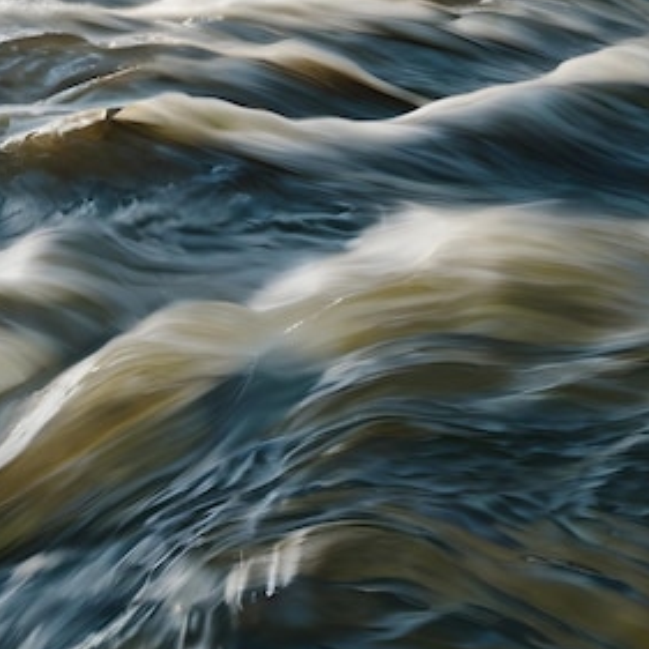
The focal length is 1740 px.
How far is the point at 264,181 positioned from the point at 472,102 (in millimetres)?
948

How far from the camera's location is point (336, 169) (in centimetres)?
506

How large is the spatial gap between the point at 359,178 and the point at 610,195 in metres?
0.72

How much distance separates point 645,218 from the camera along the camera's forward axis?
15.4 feet

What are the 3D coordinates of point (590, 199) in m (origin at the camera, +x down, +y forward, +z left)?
(-0.35, 4.84, -0.74)

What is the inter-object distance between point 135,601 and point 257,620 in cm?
24

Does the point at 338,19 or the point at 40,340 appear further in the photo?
the point at 338,19

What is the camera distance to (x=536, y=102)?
5557 mm

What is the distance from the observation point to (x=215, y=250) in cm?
448

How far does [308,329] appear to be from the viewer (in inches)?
155

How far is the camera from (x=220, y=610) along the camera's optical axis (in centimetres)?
283

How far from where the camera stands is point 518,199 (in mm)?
4833

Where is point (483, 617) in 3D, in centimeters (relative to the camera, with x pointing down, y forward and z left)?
(46, 276, -25)

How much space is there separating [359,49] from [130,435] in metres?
2.95

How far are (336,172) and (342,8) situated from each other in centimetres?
170

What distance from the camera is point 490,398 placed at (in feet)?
11.7

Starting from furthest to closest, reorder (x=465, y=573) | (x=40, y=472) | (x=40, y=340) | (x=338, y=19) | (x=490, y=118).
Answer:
(x=338, y=19) → (x=490, y=118) → (x=40, y=340) → (x=40, y=472) → (x=465, y=573)

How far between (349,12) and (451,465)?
354 centimetres

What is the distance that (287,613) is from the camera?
2809mm

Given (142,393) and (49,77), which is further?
(49,77)

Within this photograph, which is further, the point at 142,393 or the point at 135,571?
the point at 142,393

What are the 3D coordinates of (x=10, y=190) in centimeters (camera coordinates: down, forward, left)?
(-37, 486, 87)

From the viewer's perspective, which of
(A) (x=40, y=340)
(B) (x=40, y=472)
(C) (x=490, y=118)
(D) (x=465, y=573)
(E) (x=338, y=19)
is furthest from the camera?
(E) (x=338, y=19)
